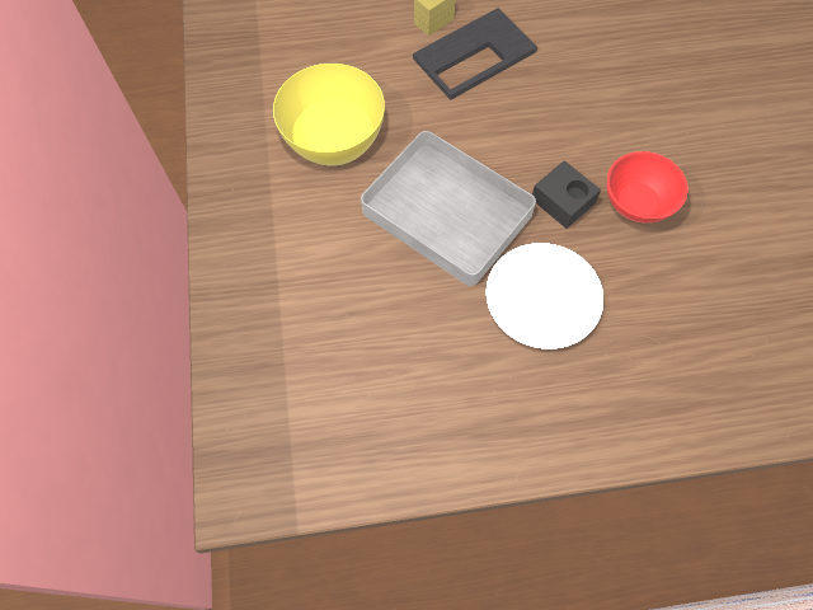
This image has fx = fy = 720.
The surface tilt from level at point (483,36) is 1°.
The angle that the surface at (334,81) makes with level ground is 71°.
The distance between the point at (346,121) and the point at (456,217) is 21.2 cm.
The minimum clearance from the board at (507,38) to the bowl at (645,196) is 22.6 cm.
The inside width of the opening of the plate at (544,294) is 13.9 cm.
